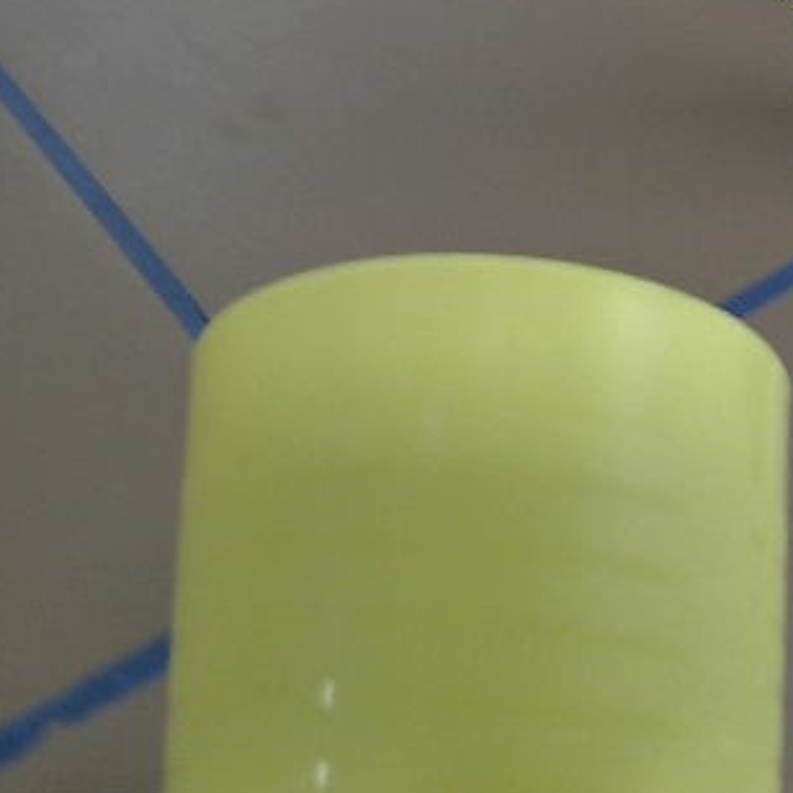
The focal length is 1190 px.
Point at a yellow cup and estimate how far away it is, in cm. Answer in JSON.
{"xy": [480, 606], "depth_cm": 11.5}
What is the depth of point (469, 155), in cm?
48.6
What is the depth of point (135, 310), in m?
0.395
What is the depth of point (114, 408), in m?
0.364
